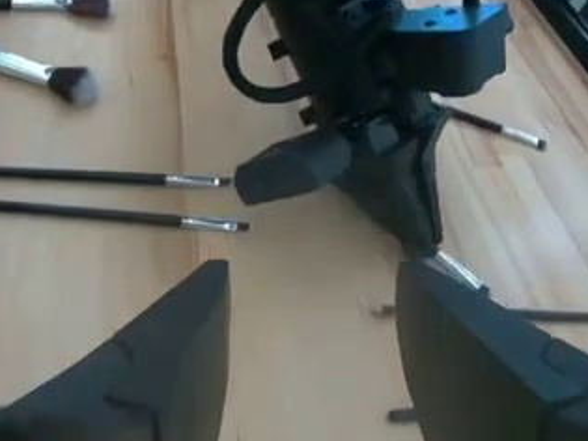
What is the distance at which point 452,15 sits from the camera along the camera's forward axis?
0.979 feet

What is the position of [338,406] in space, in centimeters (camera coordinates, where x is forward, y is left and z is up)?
(28.5, -2.0, -8.5)

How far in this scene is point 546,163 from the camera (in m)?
0.456

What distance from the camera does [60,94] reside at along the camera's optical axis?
0.354m

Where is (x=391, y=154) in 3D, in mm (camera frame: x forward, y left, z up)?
(324, -51, 35)

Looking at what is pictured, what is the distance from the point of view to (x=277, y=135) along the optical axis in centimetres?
39.0

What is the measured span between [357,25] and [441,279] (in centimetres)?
22.2

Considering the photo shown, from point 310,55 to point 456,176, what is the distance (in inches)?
6.36

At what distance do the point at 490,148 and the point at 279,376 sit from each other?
9.98 inches

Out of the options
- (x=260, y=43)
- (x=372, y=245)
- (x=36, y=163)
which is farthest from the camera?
(x=260, y=43)

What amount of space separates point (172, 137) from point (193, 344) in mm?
303

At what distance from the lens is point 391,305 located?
0.330 m

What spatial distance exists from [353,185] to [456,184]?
0.308ft

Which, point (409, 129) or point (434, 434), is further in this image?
point (409, 129)

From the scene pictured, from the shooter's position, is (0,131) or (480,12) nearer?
(480,12)

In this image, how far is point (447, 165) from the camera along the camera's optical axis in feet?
1.378

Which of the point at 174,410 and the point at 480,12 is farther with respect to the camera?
the point at 480,12

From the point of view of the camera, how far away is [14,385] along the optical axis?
246mm

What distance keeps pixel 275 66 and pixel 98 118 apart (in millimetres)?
142

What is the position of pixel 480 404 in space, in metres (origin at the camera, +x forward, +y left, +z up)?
(0.079, -0.023, -0.023)

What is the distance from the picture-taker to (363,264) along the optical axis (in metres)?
0.342

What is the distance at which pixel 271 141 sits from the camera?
38.4 centimetres

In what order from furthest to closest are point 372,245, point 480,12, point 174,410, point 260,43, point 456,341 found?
1. point 260,43
2. point 372,245
3. point 480,12
4. point 456,341
5. point 174,410
